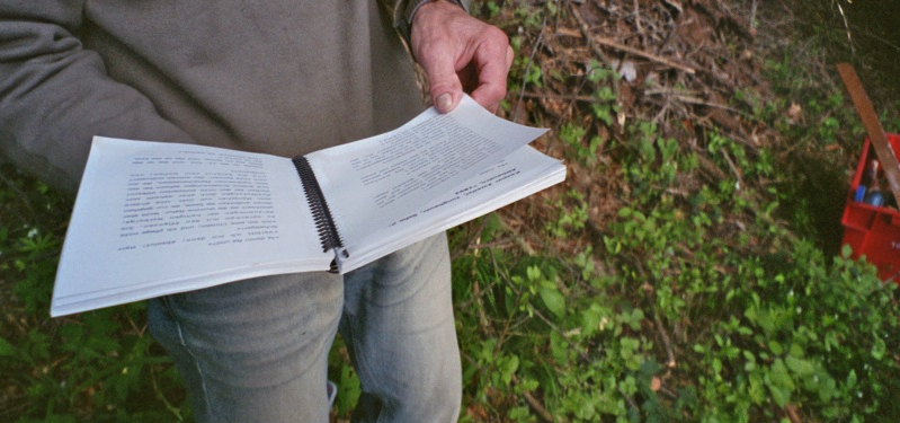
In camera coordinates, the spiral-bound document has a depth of 0.516 m.
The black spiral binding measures 0.016 m across.
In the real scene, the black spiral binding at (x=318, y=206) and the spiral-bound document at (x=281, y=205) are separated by 0.035 m, point to point.
